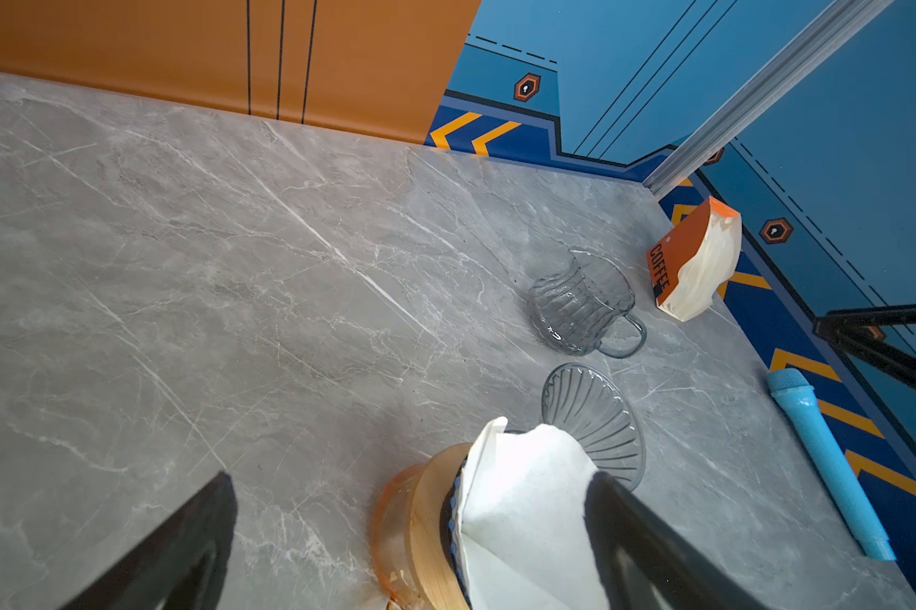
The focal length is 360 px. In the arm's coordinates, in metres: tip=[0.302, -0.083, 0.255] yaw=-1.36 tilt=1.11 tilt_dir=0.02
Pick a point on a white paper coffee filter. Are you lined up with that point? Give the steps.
White paper coffee filter: pixel (524, 508)
Going straight down, the gripper lands at: (302, 539)
Offset right in the image: about 0.116 m
Offset up in the image: about 0.010 m
Image right, in the arm's axes = (cos(yaw), sin(yaw)) = (cos(-1.36), sin(-1.36)) = (0.209, -0.978)
Image up, in the arm's axes = (-sin(yaw), cos(yaw)) = (0.978, 0.209)
Move = offset right * image right + offset up * image up = 0.116 * (0.209, -0.978) + 0.010 * (0.978, 0.209) = (0.034, -0.111) m
Goal = tip + move = (0.302, -0.083) + (0.034, -0.111) = (0.336, -0.194) m
Length of the move = sqrt(0.034^2 + (-0.111)^2) = 0.116 m
Lined up (within 0.02 m)? 0.116 >= 0.02, so no
